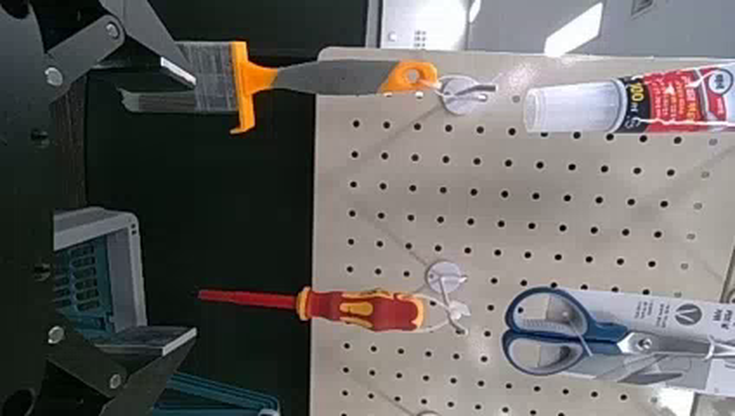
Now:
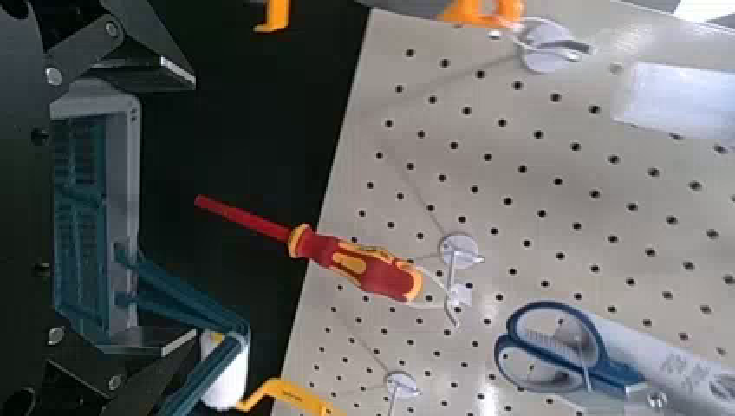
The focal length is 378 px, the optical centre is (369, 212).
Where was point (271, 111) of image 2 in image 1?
[244, 202]
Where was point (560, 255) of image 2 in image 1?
[527, 254]
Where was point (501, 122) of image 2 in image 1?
[445, 159]
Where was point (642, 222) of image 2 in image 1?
[578, 208]
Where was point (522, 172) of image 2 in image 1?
[474, 194]
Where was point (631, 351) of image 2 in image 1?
[609, 309]
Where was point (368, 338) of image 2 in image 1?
[386, 388]
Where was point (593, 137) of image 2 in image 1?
[519, 152]
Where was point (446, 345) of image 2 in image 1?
[459, 369]
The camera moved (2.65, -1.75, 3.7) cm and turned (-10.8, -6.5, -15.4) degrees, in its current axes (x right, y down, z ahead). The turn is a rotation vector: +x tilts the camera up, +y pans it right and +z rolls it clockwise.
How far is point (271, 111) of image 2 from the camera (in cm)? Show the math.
In image 1: (244, 202)
Lens distortion: small
Corrected for the turn = (244, 202) rotated by (10.8, 6.5, 15.4) degrees = (303, 104)
Disparity in x = 303 - 271 = 32 px
Pixels from centre = 303 - 369 = -66 px
Depth = (focal length * move right - pixels from centre * move ahead) / disparity = (378 * 2.65 - (-66) * 3.7) / 32 = (1001.7 - (-244.2)) / 32 = 1245.9 / 32 = 38.9 cm
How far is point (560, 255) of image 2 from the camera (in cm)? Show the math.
In image 1: (527, 254)
Lens distortion: small
Corrected for the turn = (527, 254) rotated by (10.8, 6.5, 15.4) degrees = (569, 232)
Disparity in y = 232 - 255 = -23 px
Pixels from centre = 232 - 212 = 20 px
Depth = (focal length * move down - pixels from centre * move ahead) / disparity = (378 * (-1.75) - 20 * 3.7) / (-23) = (-661.5 - 74) / (-23) = -735.5 / (-23) = 32.0 cm
